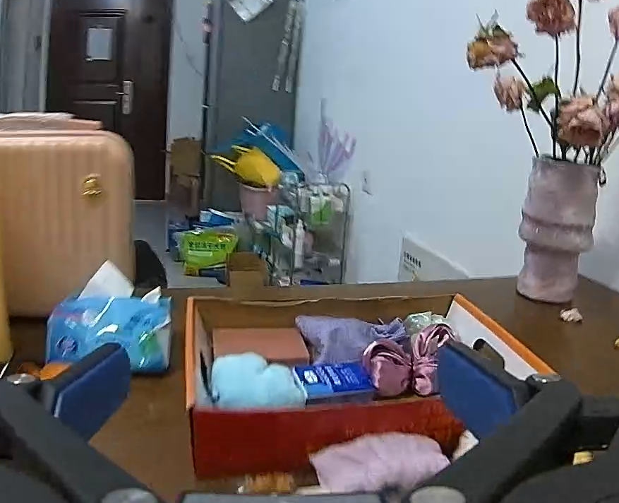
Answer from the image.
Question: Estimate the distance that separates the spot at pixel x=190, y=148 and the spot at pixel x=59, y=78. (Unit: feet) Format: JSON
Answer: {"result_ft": 4.6}

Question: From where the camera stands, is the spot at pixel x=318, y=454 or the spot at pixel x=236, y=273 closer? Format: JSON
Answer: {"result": "spot at pixel x=318, y=454"}

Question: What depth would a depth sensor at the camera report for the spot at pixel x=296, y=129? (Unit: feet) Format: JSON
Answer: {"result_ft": 10.4}

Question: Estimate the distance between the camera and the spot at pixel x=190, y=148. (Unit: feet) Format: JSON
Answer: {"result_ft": 13.9}

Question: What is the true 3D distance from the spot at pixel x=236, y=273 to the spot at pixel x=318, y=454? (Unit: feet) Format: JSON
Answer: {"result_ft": 6.5}

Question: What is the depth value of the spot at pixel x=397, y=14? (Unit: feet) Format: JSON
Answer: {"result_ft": 5.9}

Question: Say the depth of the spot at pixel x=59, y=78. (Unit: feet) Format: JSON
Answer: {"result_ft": 13.6}

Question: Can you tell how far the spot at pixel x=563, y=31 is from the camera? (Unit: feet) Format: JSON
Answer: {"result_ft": 2.0}

